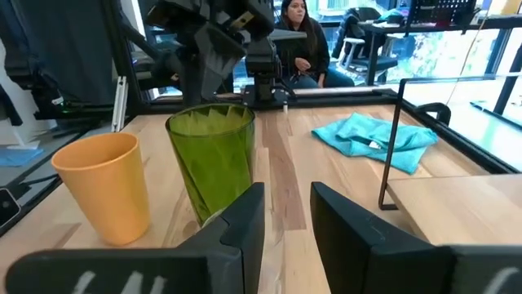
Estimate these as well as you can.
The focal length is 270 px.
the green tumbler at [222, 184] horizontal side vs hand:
left
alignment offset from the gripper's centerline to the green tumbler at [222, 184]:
5.3 centimetres to the left; 7.1 centimetres down
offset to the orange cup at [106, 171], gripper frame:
17.2 centimetres to the left; 6.1 centimetres down; 14.6 centimetres forward
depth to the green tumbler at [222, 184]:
26.4 centimetres
